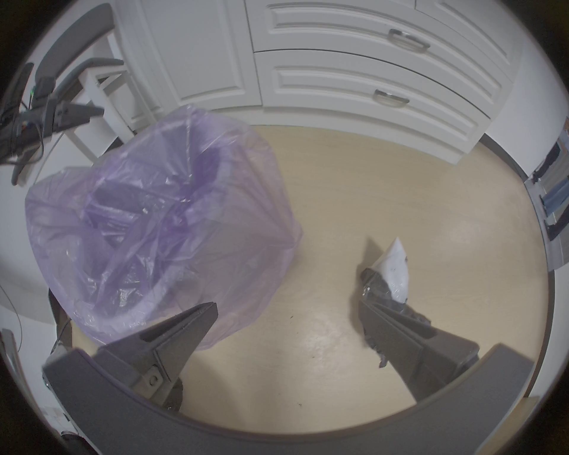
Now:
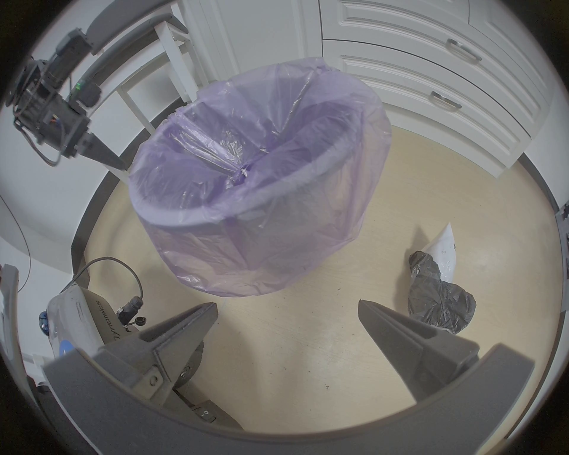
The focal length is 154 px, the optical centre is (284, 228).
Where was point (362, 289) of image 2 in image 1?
[315, 313]
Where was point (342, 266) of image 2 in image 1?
[292, 294]
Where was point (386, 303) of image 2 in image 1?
[343, 323]
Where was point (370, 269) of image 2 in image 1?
[321, 292]
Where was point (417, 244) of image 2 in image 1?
[369, 258]
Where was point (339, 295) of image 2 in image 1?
[293, 323]
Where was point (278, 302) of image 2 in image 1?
[236, 336]
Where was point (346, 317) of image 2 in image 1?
[303, 342]
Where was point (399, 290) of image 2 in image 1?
[354, 308]
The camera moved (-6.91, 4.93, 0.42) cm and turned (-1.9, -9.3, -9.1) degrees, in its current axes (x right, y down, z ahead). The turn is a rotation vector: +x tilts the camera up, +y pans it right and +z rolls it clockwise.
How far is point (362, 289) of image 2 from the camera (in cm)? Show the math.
Match in image 1: (315, 313)
Lens distortion: too large to triangulate
Estimated depth ≈ 25.3 cm
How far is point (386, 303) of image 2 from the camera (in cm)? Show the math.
Match in image 1: (343, 323)
Lens distortion: too large to triangulate
Estimated depth ≈ 23.4 cm
